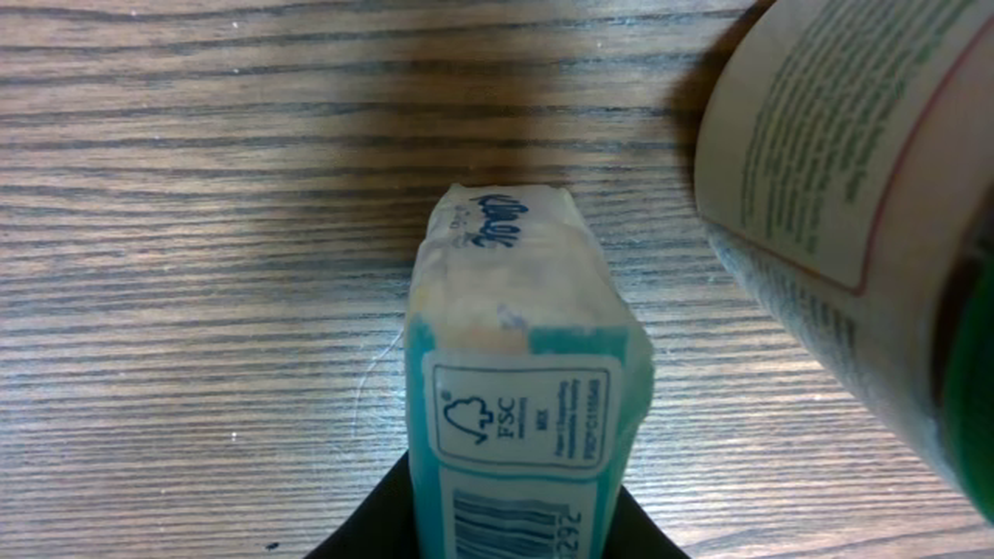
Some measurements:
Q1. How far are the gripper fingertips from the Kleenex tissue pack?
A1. Around 0.050 m.

